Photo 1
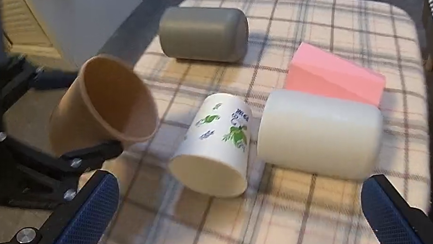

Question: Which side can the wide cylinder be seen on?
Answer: right

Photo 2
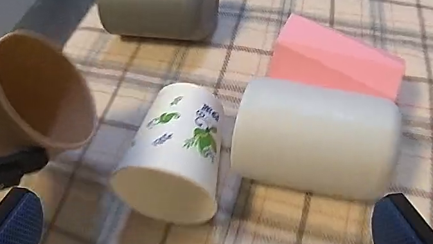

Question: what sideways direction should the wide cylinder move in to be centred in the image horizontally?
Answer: left

